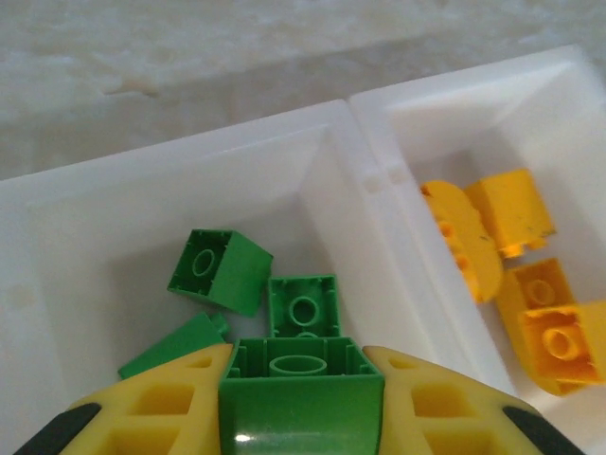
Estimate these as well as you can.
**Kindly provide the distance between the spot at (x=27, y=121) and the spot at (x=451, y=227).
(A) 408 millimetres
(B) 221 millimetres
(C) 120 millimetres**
(B)

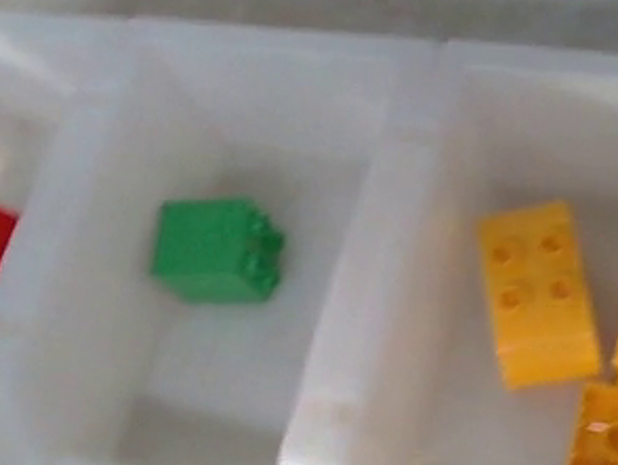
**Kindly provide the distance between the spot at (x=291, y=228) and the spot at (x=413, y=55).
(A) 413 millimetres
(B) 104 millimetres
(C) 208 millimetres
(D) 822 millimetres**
(B)

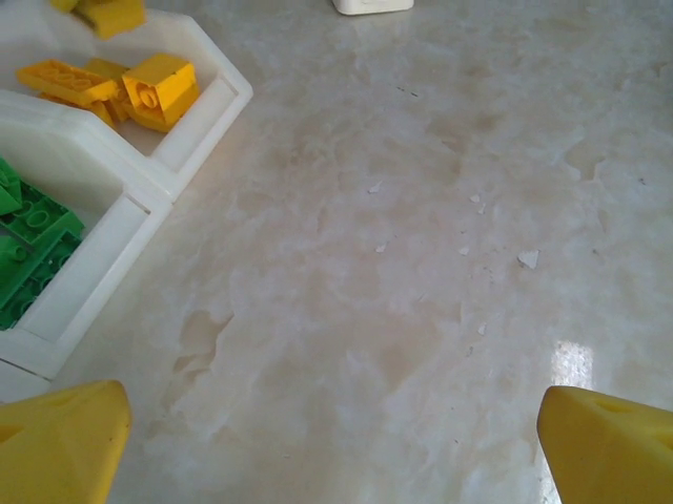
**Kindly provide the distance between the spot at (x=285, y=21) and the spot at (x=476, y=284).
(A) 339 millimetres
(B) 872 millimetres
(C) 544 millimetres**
(A)

